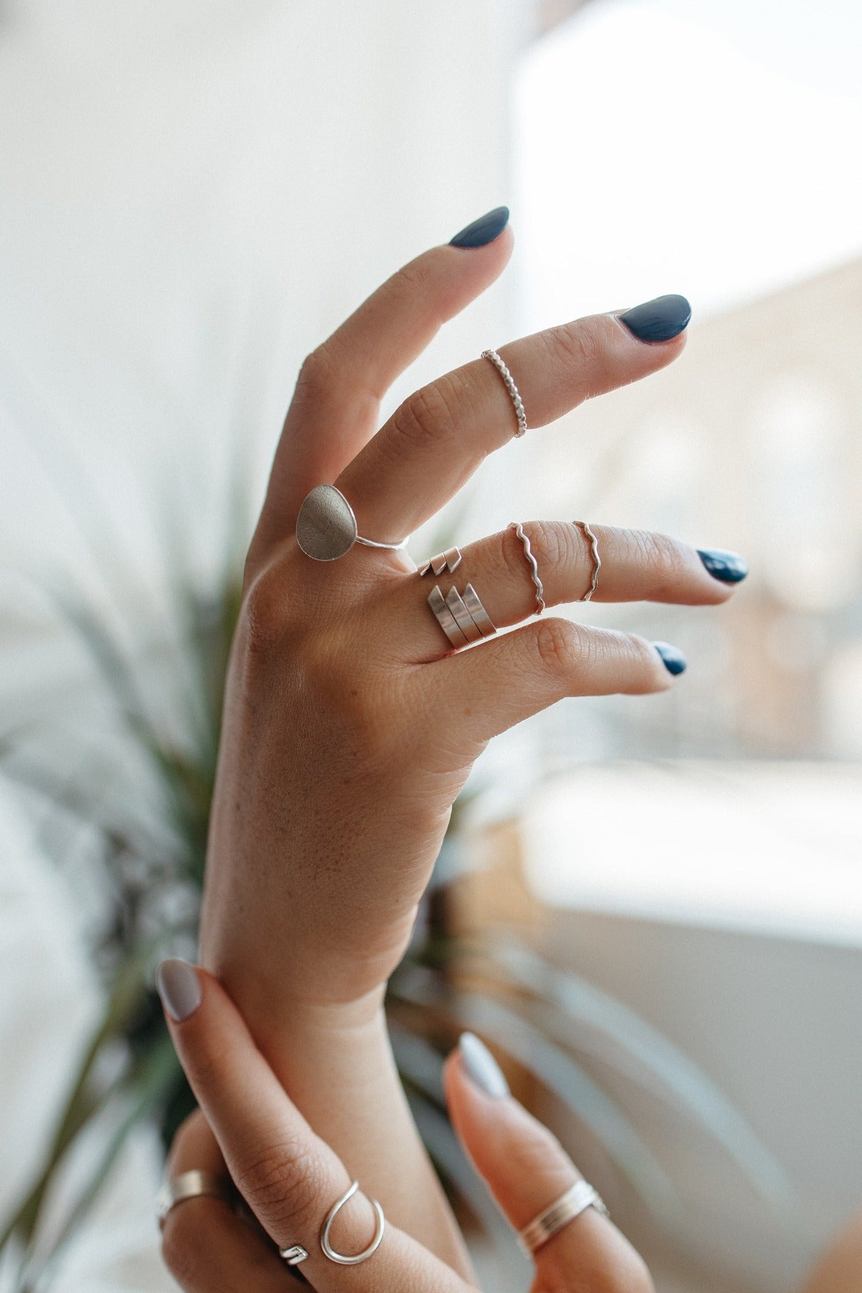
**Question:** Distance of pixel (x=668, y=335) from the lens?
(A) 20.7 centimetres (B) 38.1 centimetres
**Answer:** (A) 20.7 centimetres

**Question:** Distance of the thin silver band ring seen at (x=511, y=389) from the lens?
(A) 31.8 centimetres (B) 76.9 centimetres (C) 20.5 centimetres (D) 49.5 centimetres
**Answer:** (C) 20.5 centimetres

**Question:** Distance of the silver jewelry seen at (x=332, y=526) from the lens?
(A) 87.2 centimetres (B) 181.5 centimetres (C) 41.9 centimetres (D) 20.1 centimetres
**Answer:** (D) 20.1 centimetres

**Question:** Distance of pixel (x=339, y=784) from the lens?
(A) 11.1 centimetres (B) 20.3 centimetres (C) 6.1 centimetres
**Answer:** (B) 20.3 centimetres

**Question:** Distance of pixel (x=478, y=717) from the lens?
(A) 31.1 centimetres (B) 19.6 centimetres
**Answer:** (B) 19.6 centimetres

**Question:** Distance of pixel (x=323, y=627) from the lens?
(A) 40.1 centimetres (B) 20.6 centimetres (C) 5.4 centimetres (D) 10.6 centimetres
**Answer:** (B) 20.6 centimetres

